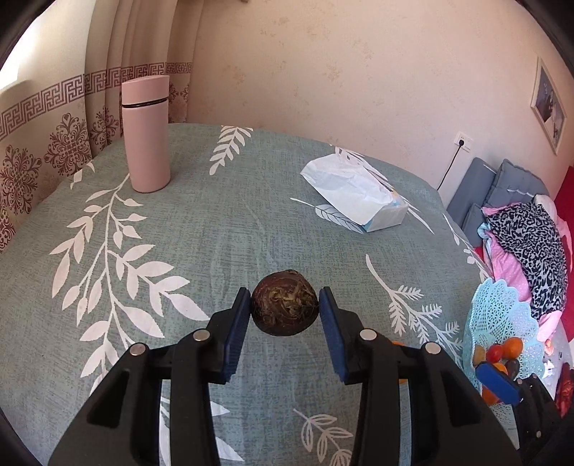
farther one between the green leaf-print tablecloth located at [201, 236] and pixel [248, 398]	the green leaf-print tablecloth located at [201, 236]
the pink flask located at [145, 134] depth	0.217 m
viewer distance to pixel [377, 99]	0.845 m
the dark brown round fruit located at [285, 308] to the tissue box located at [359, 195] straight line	0.215 m
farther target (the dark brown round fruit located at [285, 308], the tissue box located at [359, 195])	the tissue box
